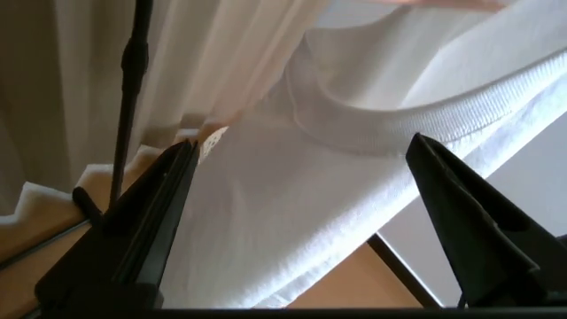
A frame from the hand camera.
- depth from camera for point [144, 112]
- 35.6 in
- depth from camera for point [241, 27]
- 34.1 in
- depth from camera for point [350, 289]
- 52.7 in
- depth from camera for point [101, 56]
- 24.4 in
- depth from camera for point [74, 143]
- 30.8 in
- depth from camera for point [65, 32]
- 20.3 in
